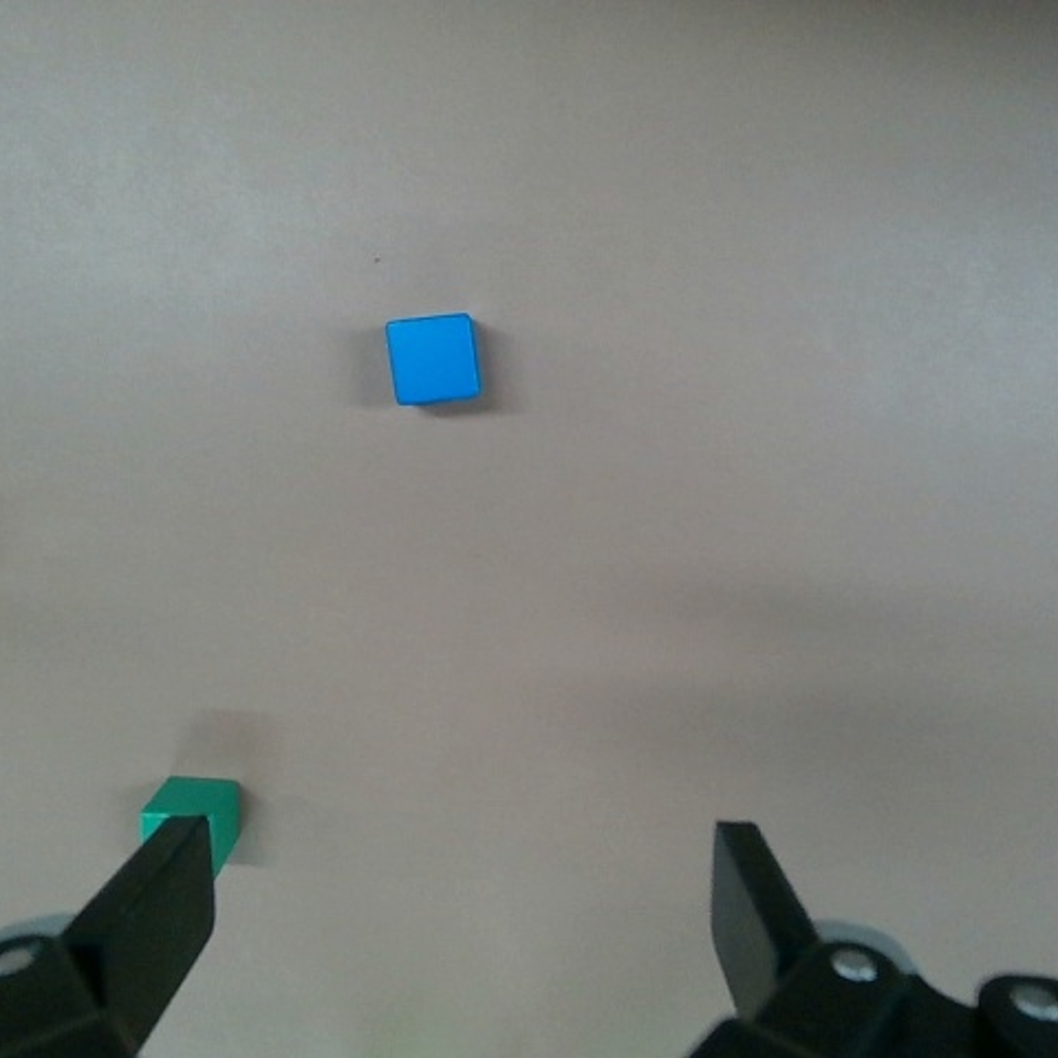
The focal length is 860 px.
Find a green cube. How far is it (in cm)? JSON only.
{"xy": [210, 799], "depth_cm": 57.7}
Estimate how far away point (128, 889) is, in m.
0.123
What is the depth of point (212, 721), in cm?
59.4
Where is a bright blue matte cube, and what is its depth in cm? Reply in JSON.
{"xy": [430, 347], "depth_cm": 50.1}
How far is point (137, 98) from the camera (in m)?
0.513
